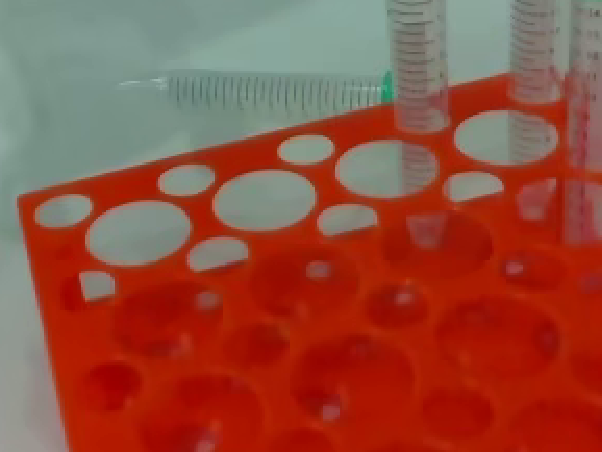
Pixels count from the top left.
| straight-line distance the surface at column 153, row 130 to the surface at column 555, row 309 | 22.4 cm |
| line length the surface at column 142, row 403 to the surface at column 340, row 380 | 5.1 cm |
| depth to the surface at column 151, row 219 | 45.0 cm |
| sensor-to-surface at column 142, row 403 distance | 31.1 cm |
